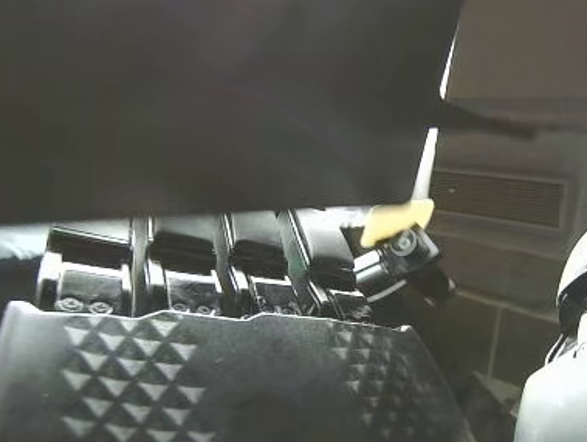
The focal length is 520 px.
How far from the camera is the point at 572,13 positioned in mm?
1979

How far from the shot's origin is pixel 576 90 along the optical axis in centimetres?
202.5

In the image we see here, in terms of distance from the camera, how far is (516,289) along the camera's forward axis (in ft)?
7.457

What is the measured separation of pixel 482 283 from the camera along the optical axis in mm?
2332

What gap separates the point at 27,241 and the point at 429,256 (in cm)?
31.4

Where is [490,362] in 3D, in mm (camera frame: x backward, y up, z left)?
(-2357, -683, -957)

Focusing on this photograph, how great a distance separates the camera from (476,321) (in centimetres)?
236.2

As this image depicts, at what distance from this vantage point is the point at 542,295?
2221mm

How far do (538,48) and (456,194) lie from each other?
2.252 feet

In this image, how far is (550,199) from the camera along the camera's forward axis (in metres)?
2.154

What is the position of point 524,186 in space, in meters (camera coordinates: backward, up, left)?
(-2.204, 0.158, -1.020)

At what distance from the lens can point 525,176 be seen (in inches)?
86.31

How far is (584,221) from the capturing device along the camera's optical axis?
2.103 metres

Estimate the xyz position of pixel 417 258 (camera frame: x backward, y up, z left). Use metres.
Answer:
(-0.412, -0.030, -0.101)
